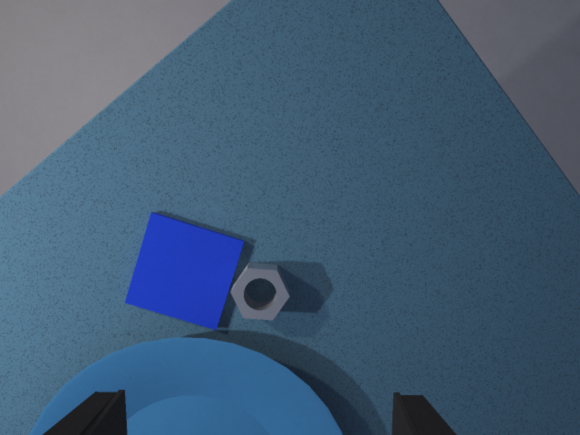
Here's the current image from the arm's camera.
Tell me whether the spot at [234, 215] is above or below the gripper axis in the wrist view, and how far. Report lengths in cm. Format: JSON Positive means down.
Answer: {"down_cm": -3.1}
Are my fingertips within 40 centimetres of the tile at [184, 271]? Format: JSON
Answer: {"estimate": true}
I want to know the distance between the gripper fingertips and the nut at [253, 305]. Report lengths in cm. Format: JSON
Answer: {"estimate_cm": 19.4}
